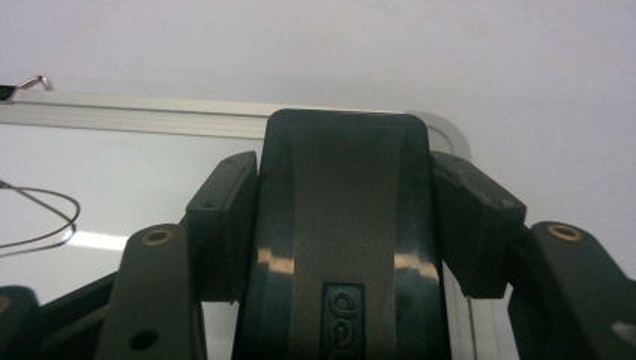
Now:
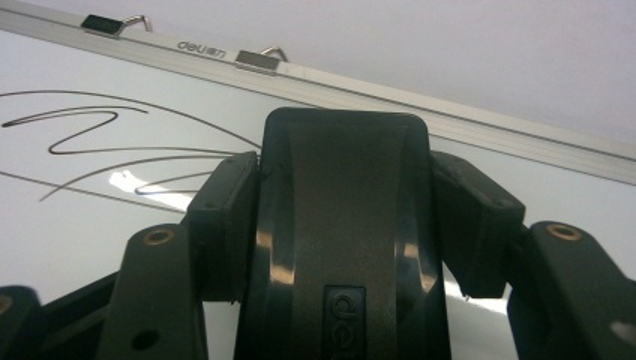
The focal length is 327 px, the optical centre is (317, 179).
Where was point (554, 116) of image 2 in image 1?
[306, 94]
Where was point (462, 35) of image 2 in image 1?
[229, 35]
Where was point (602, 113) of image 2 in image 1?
[351, 84]
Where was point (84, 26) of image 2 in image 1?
out of view
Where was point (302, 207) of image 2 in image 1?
moved
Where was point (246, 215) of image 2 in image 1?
on the gripper
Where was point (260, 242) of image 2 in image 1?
moved
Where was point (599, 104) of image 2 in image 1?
[349, 76]
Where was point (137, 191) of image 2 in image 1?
out of view
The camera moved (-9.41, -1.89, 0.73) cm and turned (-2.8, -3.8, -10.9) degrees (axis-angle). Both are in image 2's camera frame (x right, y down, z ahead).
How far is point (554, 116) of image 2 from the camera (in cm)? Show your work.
In image 1: (306, 94)
Lens distortion: small
Corrected for the turn = (306, 94) rotated by (2.8, 3.8, 10.9) degrees = (346, 78)
Parallax in x = 346 - 554 = -208 px
Pixels from centre = 346 - 317 = 29 px
Depth = (focal length * move right - pixels from centre * move ahead) / parallax = (327 * (-9.41) - 29 * 0.73) / (-208) = (-3077.07 - 21.17) / (-208) = -3098.24 / (-208) = 14.9 cm
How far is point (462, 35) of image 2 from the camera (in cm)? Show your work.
In image 1: (229, 35)
Lens distortion: small
Corrected for the turn = (229, 35) rotated by (2.8, 3.8, 10.9) degrees = (280, 5)
Parallax in x = 280 - 462 = -182 px
Pixels from centre = 280 - 317 = -37 px
Depth = (focal length * move right - pixels from centre * move ahead) / parallax = (327 * (-9.41) - (-37) * 0.73) / (-182) = (-3077.07 - (-27.01)) / (-182) = -3050.06 / (-182) = 16.8 cm
